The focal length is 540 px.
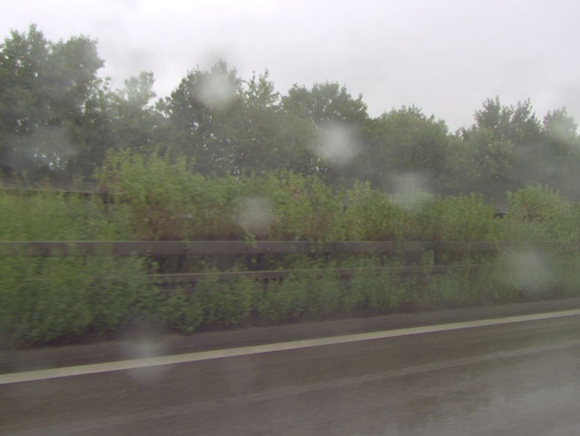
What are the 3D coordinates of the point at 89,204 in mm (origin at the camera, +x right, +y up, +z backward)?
(-3139, 196, -8216)

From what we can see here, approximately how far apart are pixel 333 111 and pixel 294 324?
3561cm

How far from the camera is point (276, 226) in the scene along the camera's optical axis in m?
8.60

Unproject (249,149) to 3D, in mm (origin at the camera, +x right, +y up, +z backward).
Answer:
(-2570, 4101, -33806)

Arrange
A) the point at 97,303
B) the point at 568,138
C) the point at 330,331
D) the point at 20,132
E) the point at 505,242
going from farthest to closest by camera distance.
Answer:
1. the point at 568,138
2. the point at 20,132
3. the point at 505,242
4. the point at 330,331
5. the point at 97,303

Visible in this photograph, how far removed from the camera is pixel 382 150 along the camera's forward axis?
3919 cm

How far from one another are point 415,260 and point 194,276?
4.23 meters

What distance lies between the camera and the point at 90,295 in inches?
244

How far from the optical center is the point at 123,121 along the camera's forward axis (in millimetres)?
29295

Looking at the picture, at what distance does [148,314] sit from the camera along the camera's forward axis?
6563 mm

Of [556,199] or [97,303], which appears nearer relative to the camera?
[97,303]

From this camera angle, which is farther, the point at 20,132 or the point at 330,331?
the point at 20,132

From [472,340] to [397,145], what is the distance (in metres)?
33.1

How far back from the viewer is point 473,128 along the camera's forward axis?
1839 inches

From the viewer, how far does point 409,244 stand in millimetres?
9916

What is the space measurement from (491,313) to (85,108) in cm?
2253

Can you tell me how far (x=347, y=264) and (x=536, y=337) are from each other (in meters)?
5.32

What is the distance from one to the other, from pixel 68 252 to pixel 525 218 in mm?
12179

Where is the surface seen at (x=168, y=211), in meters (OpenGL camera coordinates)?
(-1.70, 0.08, -7.45)

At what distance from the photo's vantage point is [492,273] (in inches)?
403

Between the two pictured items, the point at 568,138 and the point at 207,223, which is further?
the point at 568,138

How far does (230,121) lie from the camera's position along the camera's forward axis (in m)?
33.9

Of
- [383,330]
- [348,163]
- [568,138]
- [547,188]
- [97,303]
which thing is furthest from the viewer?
[568,138]
